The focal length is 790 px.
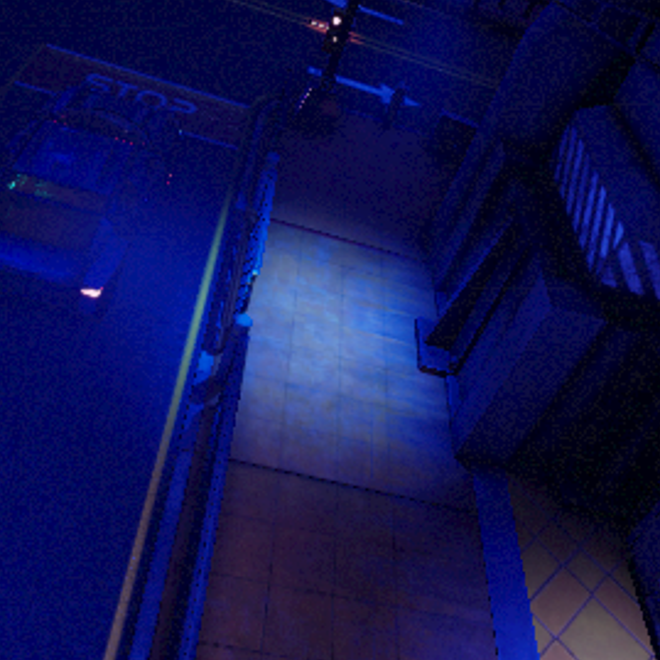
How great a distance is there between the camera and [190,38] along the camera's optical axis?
17.6m

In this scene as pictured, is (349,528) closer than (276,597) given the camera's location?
No

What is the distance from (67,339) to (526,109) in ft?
23.8

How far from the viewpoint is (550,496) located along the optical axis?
35.0 feet

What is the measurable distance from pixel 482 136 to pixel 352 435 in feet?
18.0

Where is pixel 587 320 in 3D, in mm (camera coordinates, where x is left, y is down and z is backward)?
(-2978, -158, -8936)

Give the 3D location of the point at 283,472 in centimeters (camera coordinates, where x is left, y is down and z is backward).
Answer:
(52, 160, -962)

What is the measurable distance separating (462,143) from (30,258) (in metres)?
10.3

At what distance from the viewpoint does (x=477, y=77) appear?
2164cm

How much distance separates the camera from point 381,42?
2122 cm

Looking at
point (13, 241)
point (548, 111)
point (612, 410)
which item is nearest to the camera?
point (13, 241)

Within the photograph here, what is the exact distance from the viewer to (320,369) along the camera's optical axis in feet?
36.1

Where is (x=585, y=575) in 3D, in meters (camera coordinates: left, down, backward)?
(-3.14, 2.91, -9.92)

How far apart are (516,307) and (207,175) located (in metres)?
6.42

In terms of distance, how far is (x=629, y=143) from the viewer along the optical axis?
9.56m

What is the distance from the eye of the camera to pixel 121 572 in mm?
8409

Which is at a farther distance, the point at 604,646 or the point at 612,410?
the point at 612,410

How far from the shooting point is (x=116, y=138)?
1077cm

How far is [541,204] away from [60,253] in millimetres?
6370

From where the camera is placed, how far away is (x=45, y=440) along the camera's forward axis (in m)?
9.18

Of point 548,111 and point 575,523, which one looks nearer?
point 575,523

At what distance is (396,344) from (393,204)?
388 cm

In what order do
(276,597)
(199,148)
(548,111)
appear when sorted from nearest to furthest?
(276,597) → (548,111) → (199,148)
